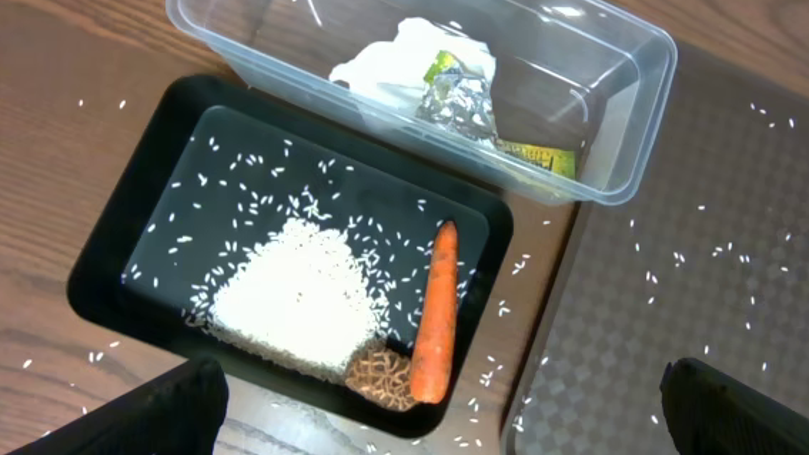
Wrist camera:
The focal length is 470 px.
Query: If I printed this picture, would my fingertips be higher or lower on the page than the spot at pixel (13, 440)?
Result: In the picture, the fingertips appear higher than the spot at pixel (13, 440).
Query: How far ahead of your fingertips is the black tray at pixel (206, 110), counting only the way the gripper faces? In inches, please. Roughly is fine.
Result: That'd be 12 in.
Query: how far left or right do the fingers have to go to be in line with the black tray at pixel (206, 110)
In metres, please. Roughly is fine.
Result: Probably 0.19 m to the left.
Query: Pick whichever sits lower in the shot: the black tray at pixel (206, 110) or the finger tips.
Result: In the shot, the finger tips appear lower than the black tray at pixel (206, 110).
